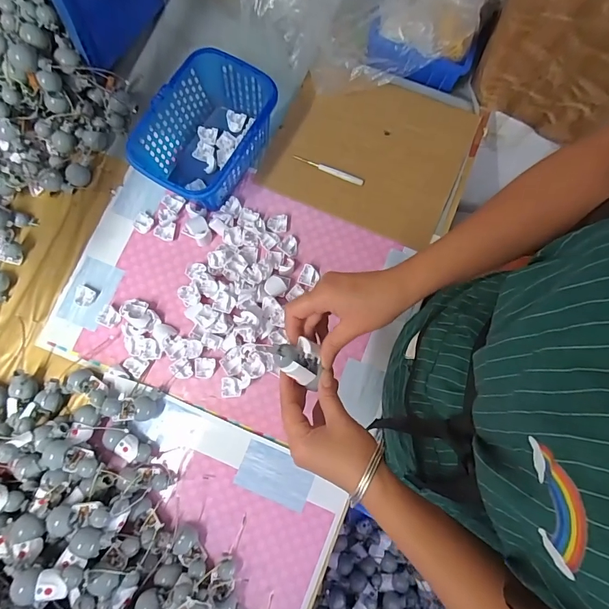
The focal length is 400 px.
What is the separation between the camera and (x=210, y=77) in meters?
0.646

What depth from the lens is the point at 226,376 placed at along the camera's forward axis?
621 mm

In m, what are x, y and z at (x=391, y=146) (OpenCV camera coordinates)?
(0.150, -0.271, 0.688)

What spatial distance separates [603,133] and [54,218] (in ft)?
2.441

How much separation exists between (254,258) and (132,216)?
8.77 inches

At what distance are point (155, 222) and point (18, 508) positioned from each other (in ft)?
1.451

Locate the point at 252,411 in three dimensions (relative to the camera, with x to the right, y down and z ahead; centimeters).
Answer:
(-8.1, 16.6, 62.0)

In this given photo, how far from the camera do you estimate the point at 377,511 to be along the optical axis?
0.343 meters

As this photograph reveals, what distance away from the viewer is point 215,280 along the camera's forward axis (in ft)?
2.037

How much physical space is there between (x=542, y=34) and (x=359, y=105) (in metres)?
0.276

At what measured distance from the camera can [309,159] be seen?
0.684 metres

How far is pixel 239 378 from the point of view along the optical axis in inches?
24.36

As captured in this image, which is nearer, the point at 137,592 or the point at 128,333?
the point at 137,592

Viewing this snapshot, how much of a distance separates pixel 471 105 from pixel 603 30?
197 millimetres

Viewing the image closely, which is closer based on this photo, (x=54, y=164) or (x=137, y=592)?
(x=137, y=592)

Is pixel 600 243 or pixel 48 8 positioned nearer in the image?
pixel 600 243

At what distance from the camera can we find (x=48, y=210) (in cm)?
66.6

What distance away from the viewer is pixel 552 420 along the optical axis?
0.216 metres

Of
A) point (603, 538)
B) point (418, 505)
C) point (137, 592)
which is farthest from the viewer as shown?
point (137, 592)

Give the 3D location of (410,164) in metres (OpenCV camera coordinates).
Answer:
(0.180, -0.238, 0.683)

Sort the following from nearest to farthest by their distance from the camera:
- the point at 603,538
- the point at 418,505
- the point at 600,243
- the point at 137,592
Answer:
the point at 603,538 → the point at 600,243 → the point at 418,505 → the point at 137,592

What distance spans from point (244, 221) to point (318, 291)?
327 mm

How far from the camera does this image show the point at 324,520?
22.78 inches
